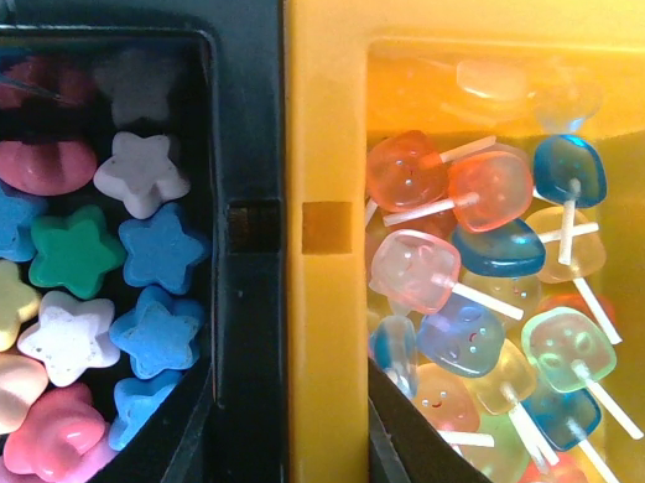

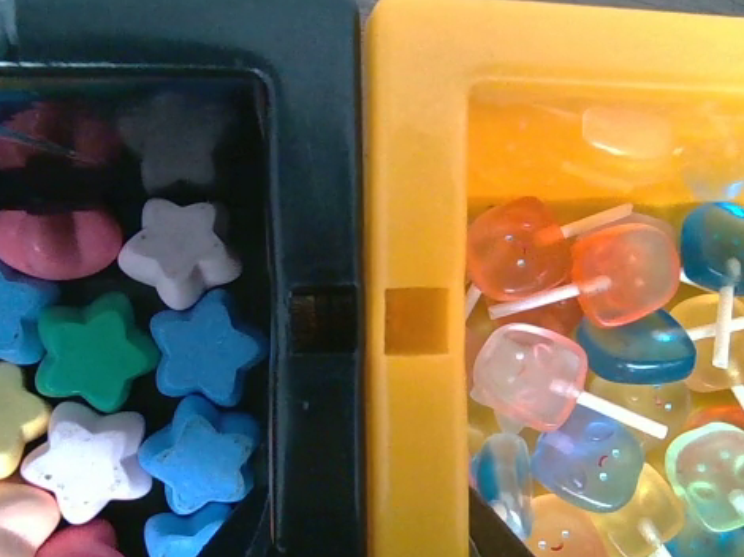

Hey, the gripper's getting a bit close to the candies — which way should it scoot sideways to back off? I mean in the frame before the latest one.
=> right
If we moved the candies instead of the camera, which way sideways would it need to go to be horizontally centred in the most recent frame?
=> right
